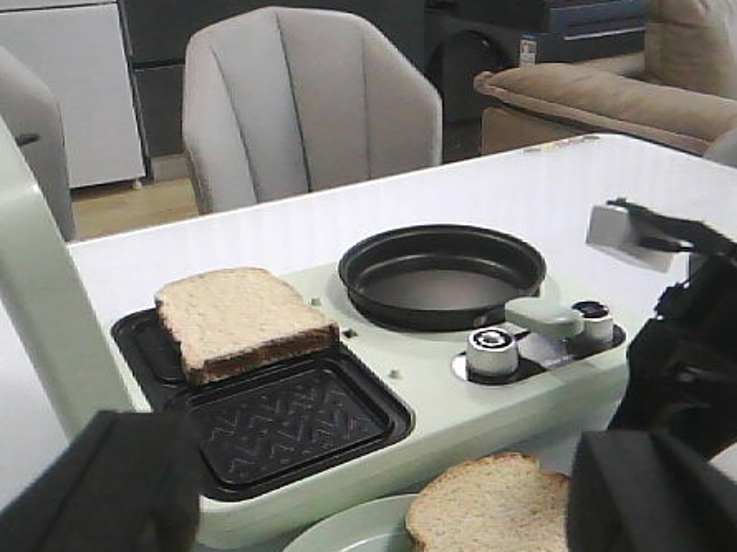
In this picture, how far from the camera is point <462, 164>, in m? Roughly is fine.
1.13 m
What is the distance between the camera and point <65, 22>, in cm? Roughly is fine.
307 cm
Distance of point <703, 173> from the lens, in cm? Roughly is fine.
106 cm
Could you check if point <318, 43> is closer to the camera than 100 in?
Yes
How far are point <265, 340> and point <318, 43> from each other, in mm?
1062 mm
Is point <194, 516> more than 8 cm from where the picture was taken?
Yes
